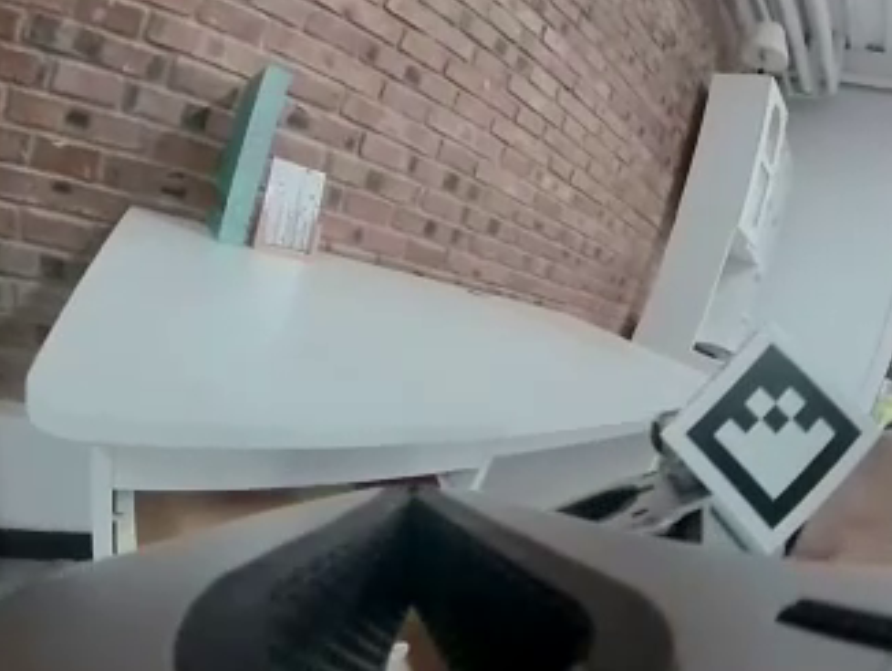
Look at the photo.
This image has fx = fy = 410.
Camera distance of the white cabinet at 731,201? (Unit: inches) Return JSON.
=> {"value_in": 50.9}
